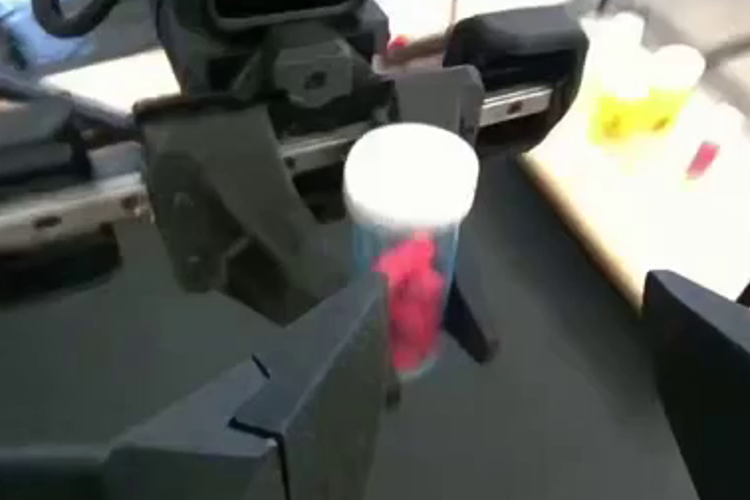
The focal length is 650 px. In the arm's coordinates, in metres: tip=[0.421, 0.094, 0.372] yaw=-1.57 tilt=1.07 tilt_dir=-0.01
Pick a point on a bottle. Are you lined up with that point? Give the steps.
Bottle: at (409, 241)
Spot straight below the gripper: below the image
Offset right in the image: about -0.023 m
Offset up in the image: about 0.021 m
Image right, in the arm's axes = (cos(yaw), sin(yaw)) = (cos(-1.57), sin(-1.57)) = (0.001, -1.000)
Image up, in the arm's axes = (-sin(yaw), cos(yaw)) = (1.000, 0.001)
Move = offset right * image right + offset up * image up = -0.023 * (0.001, -1.000) + 0.021 * (1.000, 0.001) = (0.021, 0.023) m
Goal = tip + move = (0.421, 0.094) + (0.021, 0.023) = (0.442, 0.117) m
Distance to move = sqrt(0.021^2 + 0.023^2) = 0.031 m
Lined up (within 0.02 m)? 0.031 >= 0.02, so no
